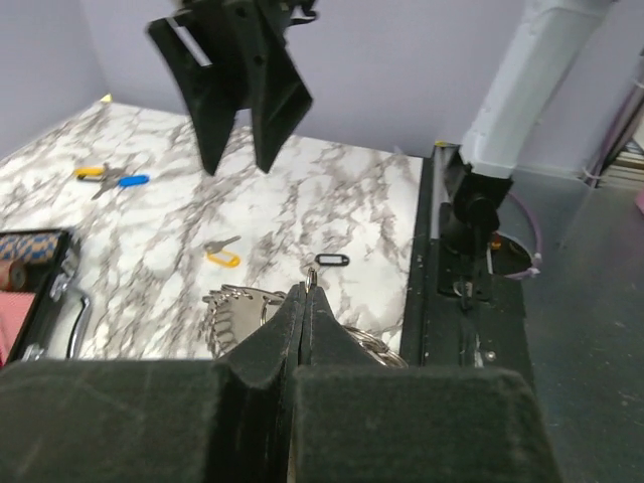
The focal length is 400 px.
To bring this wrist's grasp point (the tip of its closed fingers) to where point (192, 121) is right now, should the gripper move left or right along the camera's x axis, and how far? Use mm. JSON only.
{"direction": "left", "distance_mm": 104}

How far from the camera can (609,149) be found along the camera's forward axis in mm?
697

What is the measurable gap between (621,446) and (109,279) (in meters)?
0.60

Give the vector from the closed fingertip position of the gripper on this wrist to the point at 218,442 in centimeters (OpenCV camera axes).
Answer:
(-0.4, 0.1, -11.0)

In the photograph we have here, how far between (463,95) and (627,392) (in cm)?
54.2

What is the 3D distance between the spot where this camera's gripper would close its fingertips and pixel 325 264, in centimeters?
39.4

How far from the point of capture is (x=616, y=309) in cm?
52.0

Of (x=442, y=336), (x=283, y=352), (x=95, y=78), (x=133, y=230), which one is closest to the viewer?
(x=283, y=352)

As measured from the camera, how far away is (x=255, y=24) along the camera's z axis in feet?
0.89

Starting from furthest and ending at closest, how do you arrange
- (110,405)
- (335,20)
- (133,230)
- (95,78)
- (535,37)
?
(95,78) > (335,20) > (133,230) > (535,37) > (110,405)

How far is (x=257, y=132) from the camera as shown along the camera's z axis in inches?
11.95

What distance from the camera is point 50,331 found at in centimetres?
43.1

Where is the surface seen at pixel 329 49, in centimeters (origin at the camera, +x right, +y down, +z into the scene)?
(0.9, -36.4, 72.6)

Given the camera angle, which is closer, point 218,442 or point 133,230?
point 218,442

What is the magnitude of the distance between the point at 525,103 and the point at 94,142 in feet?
2.37

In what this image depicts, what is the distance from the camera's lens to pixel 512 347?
18.32 inches

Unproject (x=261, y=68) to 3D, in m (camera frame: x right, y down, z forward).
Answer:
(-0.047, -0.130, 0.288)

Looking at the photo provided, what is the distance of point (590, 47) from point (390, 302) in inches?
20.82

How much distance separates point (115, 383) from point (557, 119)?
32.99 inches

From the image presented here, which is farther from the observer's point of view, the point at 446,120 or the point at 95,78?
the point at 95,78

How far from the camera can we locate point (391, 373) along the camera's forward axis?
0.108ft

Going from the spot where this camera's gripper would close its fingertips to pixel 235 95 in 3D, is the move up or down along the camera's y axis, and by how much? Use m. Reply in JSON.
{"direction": "up", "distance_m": 0.156}

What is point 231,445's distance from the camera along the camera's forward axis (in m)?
0.04

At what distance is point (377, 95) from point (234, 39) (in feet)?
1.68

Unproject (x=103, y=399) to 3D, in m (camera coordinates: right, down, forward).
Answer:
(-0.018, 0.012, 0.032)

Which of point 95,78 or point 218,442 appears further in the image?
point 95,78

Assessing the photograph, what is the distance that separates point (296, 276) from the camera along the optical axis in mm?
527
